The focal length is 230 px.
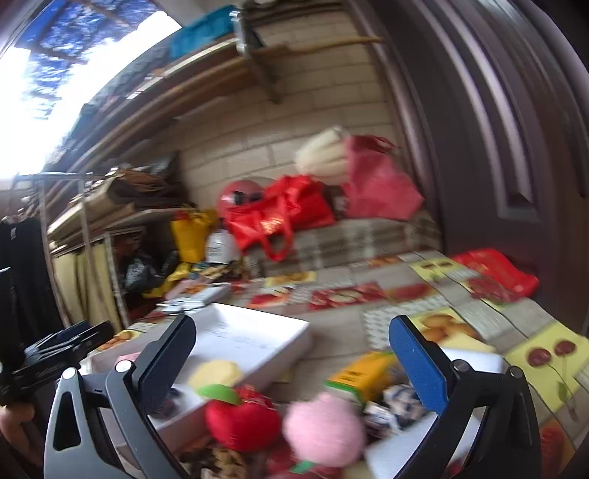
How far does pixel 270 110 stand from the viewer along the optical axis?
3.774 ft

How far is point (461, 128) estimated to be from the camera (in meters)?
0.65

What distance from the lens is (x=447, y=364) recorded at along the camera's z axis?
0.06 meters

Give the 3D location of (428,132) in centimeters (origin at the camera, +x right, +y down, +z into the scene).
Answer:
(49.8, -40.6, 69.3)

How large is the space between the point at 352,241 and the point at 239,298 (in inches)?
17.15

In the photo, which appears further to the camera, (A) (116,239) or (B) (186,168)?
(B) (186,168)

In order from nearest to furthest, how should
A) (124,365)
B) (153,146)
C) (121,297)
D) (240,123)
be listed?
(124,365) < (121,297) < (240,123) < (153,146)

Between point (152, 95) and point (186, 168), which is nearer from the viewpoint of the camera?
point (152, 95)

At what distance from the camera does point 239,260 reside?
100.9cm

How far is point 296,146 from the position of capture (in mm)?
1155

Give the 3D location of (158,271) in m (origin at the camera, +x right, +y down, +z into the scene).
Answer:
(-0.696, 0.155, 1.029)

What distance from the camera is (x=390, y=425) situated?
12.4cm

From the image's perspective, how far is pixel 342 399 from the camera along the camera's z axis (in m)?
0.16

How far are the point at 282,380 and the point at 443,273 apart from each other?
42.6 centimetres

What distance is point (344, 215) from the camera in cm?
95.9

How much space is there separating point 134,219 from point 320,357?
1.05 metres

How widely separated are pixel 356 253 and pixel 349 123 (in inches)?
28.52

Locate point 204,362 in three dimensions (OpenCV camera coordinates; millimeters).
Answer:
(-140, 190, 304)

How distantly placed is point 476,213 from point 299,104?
3.362ft

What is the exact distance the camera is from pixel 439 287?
1.305 feet

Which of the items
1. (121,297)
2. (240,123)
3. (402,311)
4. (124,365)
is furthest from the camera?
(240,123)

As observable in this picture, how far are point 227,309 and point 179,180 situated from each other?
3.678ft

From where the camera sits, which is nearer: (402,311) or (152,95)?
(402,311)
